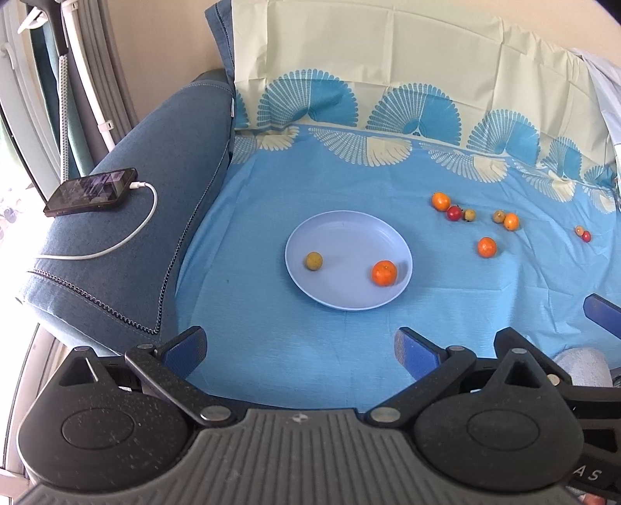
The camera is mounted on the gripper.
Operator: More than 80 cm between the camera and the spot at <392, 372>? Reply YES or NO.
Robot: NO.
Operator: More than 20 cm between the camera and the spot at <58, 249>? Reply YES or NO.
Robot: YES.
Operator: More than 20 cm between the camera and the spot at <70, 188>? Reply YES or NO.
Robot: YES.
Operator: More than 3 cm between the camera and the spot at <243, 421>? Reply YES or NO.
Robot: YES.
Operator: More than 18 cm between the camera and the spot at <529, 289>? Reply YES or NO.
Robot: YES.
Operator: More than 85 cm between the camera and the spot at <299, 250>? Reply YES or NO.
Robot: NO.
